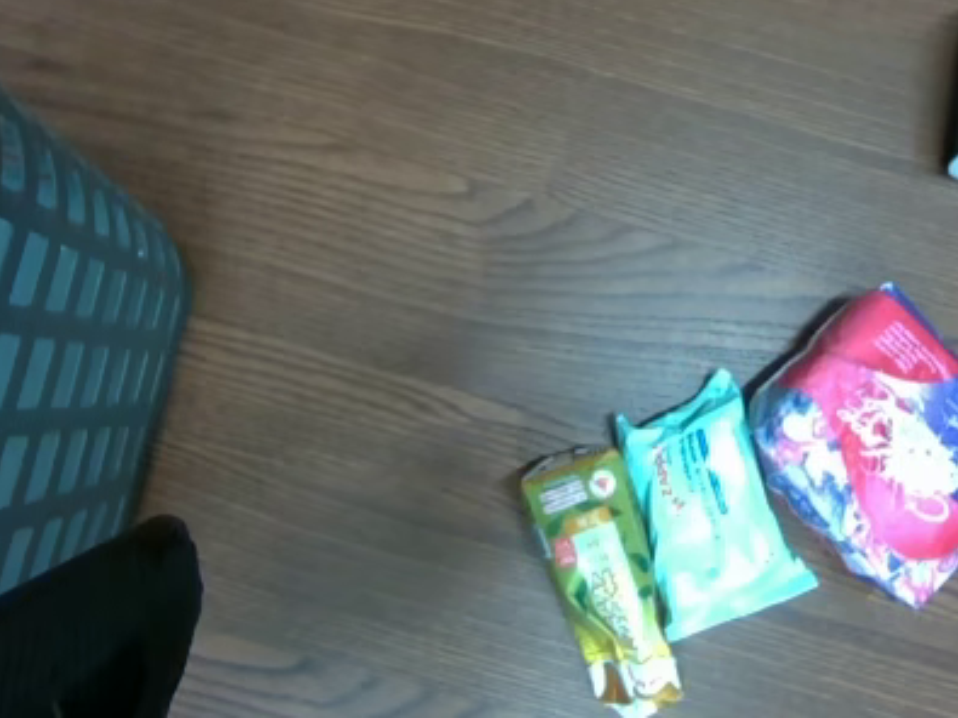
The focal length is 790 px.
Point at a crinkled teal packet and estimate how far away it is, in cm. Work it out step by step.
Pixel: (731, 571)
Opposite edges: (664, 416), (744, 614)
Span in the image = √((744 − 664)² + (614 − 416)²) = 214 px
Actual span ≈ 11.6 cm
Depth = focal length × actual span ÷ span in the image = 790 × 11.6 ÷ 214 = 42.8 cm
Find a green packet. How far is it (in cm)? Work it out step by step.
Pixel: (576, 483)
Opposite edges: (561, 598), (651, 568)
Span in the image = √((651 − 561)² + (598 − 568)²) = 95 px
Actual span ≈ 4.9 cm
Depth = focal length × actual span ÷ span in the image = 790 × 4.9 ÷ 95 = 40.7 cm
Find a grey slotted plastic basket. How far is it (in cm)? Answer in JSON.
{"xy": [3, 289], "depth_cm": 25.2}
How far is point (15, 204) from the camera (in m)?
0.249
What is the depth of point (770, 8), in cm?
51.3
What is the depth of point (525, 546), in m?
0.450
